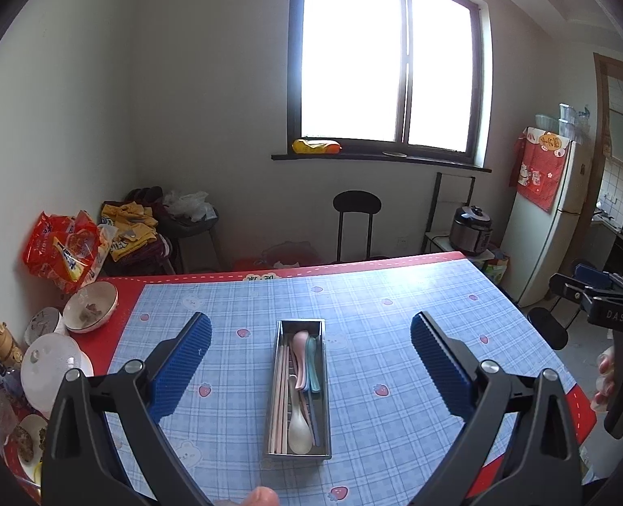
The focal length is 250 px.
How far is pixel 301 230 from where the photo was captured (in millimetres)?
1433

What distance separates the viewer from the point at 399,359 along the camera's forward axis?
454mm

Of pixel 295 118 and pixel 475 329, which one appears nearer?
pixel 475 329

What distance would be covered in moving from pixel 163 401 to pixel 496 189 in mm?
2204

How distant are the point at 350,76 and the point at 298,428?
5.055 feet

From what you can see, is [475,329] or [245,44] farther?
[245,44]

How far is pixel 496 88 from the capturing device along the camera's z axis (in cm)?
112.5

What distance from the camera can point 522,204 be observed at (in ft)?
4.509

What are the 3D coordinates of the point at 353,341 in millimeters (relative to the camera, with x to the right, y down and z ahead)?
(87, 187, 497)

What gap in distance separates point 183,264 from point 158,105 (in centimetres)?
92.6

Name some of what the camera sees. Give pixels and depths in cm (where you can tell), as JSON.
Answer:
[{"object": "steel tray", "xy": [298, 452]}, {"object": "pink spoon", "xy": [300, 351], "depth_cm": 45.1}, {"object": "white lidded dish", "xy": [54, 367]}, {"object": "red snack bag", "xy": [66, 245]}, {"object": "white spoon", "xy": [300, 428], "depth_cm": 32.4}, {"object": "checked tablecloth", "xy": [393, 310], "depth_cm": 57.4}]

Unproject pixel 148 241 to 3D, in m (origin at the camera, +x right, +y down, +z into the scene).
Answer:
(-0.598, -0.039, 0.777)

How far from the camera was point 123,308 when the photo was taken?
52.2cm

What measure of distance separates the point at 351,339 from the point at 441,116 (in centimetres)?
162.9

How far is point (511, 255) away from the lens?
154.2 centimetres

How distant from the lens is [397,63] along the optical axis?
1126 millimetres

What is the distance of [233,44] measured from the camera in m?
0.868

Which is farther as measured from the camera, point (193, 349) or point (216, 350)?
point (216, 350)
